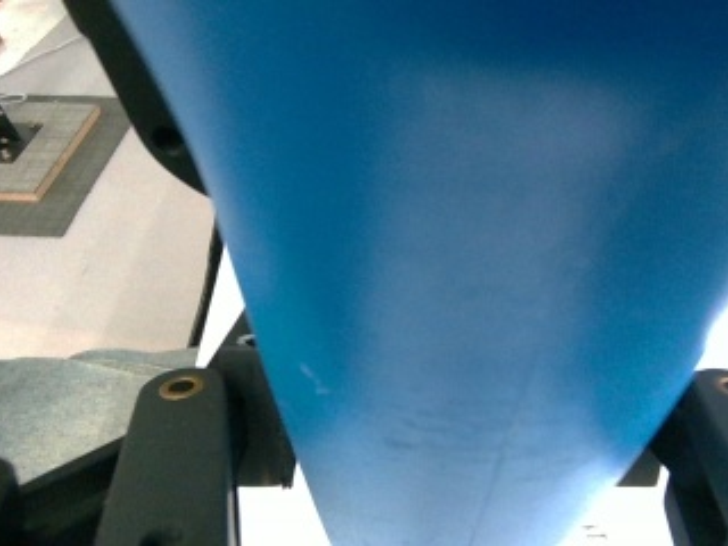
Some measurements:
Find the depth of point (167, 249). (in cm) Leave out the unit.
114
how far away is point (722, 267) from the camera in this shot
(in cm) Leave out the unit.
5
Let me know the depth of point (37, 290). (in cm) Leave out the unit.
106
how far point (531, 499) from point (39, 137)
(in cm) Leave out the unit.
161
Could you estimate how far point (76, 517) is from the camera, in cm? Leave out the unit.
6
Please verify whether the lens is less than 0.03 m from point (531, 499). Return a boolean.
false
